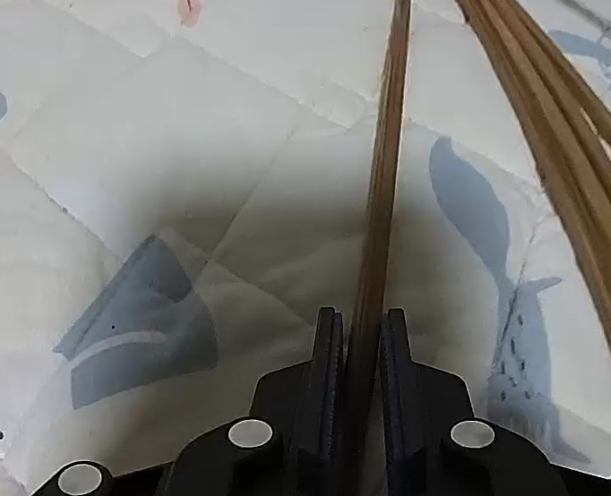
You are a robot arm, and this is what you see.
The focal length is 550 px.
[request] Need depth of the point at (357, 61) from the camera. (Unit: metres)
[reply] Around 0.186 metres
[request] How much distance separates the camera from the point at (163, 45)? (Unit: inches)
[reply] Around 7.3 inches
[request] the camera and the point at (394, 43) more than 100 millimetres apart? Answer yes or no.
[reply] Yes
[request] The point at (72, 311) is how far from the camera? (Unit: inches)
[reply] Around 5.2 inches
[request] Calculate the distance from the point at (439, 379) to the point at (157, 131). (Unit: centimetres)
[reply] Around 11.3 centimetres
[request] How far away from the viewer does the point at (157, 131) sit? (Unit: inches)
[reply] Around 6.4 inches
